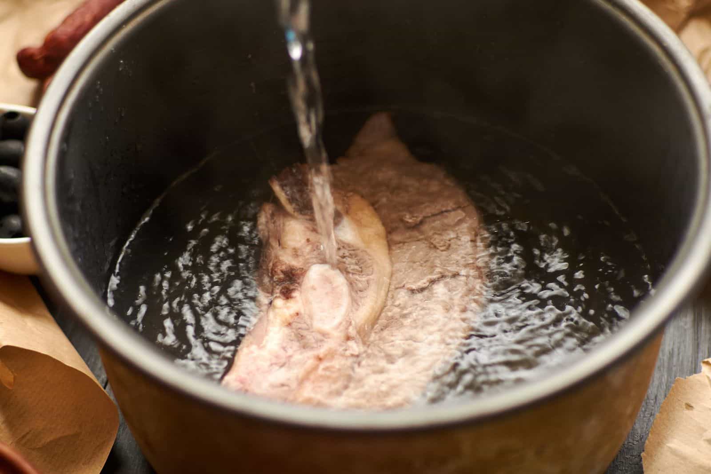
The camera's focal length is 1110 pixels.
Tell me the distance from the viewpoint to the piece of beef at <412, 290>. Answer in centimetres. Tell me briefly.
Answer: Close to 45.2cm.
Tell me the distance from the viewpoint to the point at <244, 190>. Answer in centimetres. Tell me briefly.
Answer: Close to 50.3cm.
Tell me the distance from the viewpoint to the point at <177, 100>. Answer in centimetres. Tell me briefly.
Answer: Close to 48.7cm.
